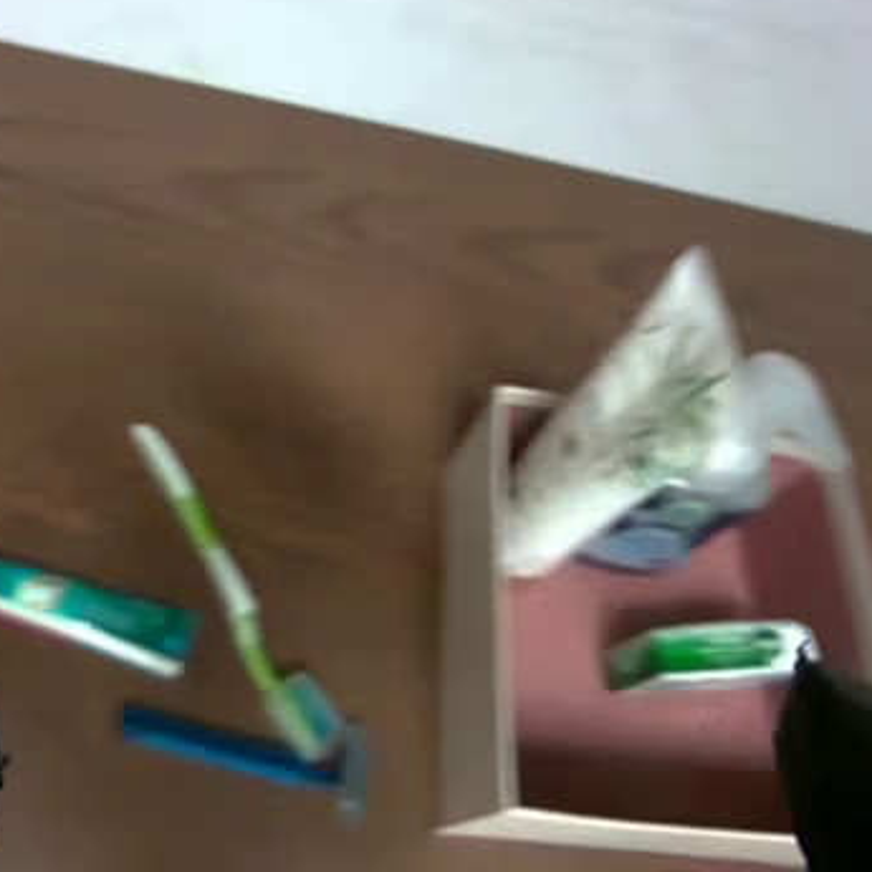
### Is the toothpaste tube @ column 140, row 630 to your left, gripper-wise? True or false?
True.

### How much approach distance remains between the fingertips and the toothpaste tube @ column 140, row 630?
The toothpaste tube @ column 140, row 630: 22.9cm.

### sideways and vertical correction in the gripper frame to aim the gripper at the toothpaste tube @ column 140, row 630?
Shift 10.8cm left and 18.4cm down.

